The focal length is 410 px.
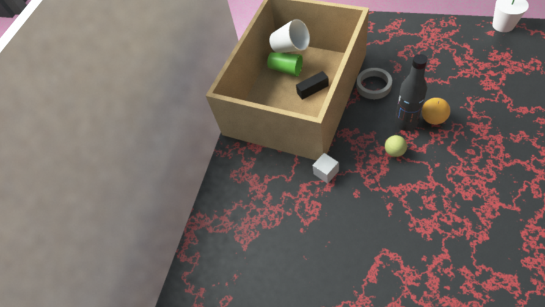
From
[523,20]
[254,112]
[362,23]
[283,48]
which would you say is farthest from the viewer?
[523,20]

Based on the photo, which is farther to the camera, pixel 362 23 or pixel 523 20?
pixel 523 20

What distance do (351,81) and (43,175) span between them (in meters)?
0.783

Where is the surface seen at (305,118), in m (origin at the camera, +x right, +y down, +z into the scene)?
(0.076, -0.080, 0.923)

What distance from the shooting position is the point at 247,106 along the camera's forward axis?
96.8 centimetres

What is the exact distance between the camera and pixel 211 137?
1478mm

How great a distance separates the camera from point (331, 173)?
0.999m

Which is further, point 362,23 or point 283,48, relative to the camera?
point 283,48

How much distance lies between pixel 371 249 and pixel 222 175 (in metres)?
0.421

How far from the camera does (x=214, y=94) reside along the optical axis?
100.2cm

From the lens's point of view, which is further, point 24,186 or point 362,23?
point 362,23

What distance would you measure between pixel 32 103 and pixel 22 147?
0.260 feet

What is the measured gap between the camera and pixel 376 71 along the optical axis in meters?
1.163

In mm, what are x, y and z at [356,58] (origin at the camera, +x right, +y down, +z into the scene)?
(229, -259, 1107)

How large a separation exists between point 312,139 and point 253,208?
22.3cm

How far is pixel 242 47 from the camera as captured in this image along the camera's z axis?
1.099 metres

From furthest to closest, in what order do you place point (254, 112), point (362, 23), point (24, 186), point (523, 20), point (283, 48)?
point (523, 20) > point (283, 48) > point (362, 23) > point (254, 112) > point (24, 186)

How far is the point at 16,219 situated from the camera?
70.7cm

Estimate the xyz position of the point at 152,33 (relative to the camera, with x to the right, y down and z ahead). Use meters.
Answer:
(-0.305, -0.305, 1.030)

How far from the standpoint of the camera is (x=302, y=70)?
4.035 feet

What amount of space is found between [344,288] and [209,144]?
2.554 feet

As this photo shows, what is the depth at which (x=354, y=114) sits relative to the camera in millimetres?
1119

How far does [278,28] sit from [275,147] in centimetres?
41.5
